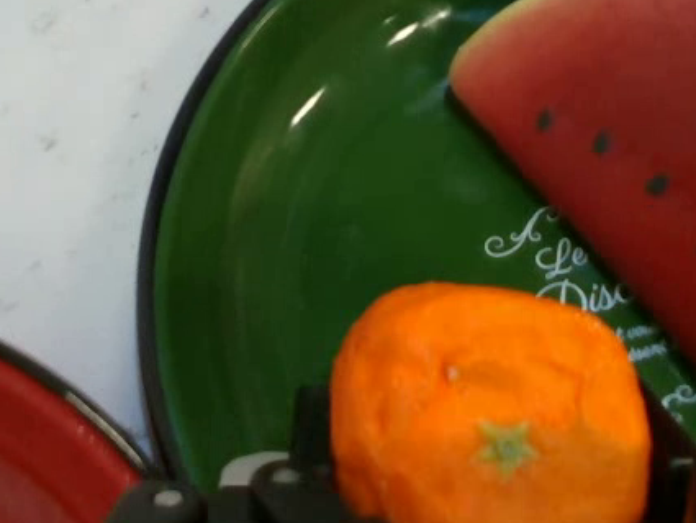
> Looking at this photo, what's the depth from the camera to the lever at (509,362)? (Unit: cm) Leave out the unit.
Not visible
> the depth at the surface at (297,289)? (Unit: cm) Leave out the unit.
25.8
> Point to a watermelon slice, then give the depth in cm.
(662,174), 24.1 cm
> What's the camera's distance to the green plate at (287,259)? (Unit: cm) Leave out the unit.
25.9
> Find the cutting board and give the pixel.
No cutting board visible
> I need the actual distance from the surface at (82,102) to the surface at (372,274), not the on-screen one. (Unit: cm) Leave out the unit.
9.6
